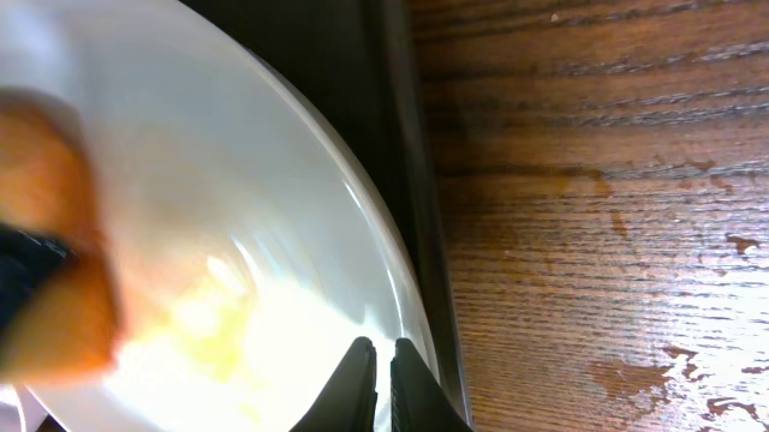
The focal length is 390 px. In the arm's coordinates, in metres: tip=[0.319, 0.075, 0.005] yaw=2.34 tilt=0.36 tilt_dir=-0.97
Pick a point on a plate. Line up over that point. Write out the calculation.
Plate: pixel (257, 253)
Spot straight below the gripper: (392, 335)
Error right in the picture ≈ -0.042 m
Error up in the picture ≈ 0.016 m
Picture right, in the arm's axes = (cos(yaw), sin(yaw)) = (cos(2.34), sin(2.34)) = (-0.696, 0.718)
Picture up, in the arm's axes = (-sin(yaw), cos(yaw)) = (-0.718, -0.696)
Move = error right · picture right + error up · picture up = -0.042 · (-0.696, 0.718) + 0.016 · (-0.718, -0.696) = (0.018, -0.041) m
Goal = tip + move = (0.319, 0.075) + (0.018, -0.041) = (0.337, 0.034) m
Length of the move = √(0.018² + (-0.041)²) = 0.045 m
Lined up before the move (within 0.02 m)? 0.045 ≥ 0.02, so no
